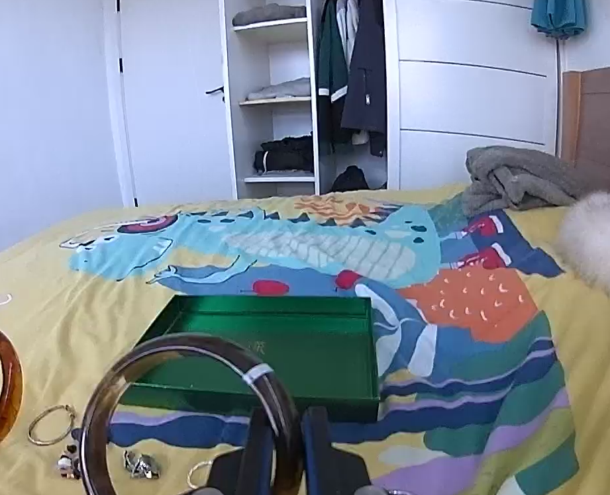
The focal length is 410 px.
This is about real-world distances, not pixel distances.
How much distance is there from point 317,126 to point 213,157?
0.949 m

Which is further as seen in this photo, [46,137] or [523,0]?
[46,137]

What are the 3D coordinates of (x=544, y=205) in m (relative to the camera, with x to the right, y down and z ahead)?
(0.542, -0.114, 0.809)

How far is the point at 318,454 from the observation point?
0.273ft

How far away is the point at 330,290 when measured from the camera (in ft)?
2.163

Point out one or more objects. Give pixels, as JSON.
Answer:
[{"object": "dark bangle", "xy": [109, 395]}]

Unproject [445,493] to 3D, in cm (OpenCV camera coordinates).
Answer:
(12.3, 20.4, 28.5)

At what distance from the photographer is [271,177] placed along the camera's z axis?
6.361 feet

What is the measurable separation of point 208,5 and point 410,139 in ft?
5.089

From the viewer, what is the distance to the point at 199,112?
241.2cm

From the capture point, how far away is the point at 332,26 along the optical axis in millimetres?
1671

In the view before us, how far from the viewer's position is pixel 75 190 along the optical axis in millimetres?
2286

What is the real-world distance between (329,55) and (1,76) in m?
1.726

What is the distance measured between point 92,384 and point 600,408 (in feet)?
1.841

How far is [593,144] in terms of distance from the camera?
103.0cm

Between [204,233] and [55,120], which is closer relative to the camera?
[204,233]

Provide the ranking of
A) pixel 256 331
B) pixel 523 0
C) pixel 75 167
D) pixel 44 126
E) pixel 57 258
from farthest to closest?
1. pixel 75 167
2. pixel 44 126
3. pixel 523 0
4. pixel 57 258
5. pixel 256 331

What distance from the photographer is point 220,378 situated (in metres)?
0.462
